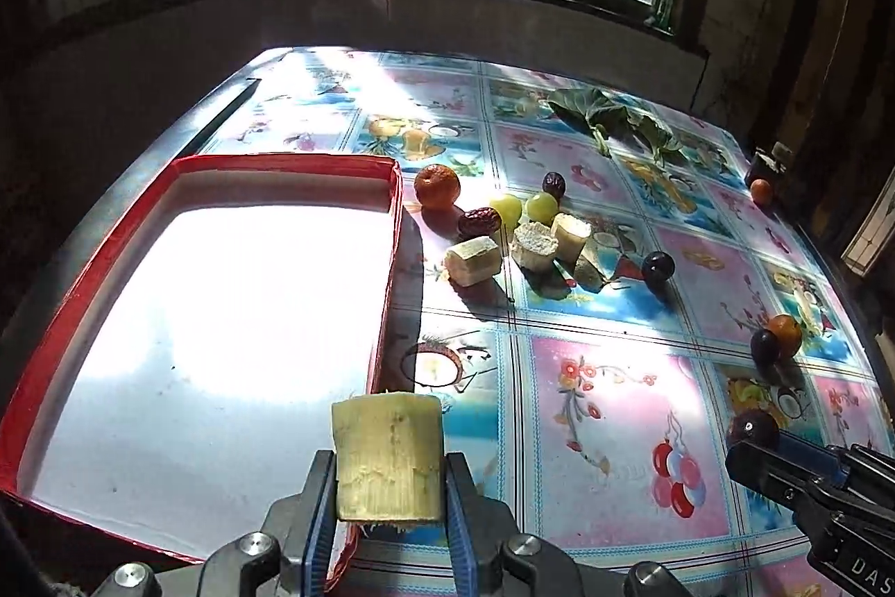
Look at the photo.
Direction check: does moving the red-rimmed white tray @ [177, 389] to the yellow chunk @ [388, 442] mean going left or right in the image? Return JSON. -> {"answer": "right"}
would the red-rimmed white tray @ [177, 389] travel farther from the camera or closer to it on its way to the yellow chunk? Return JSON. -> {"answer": "closer"}
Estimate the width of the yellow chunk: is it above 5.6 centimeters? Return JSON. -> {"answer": false}
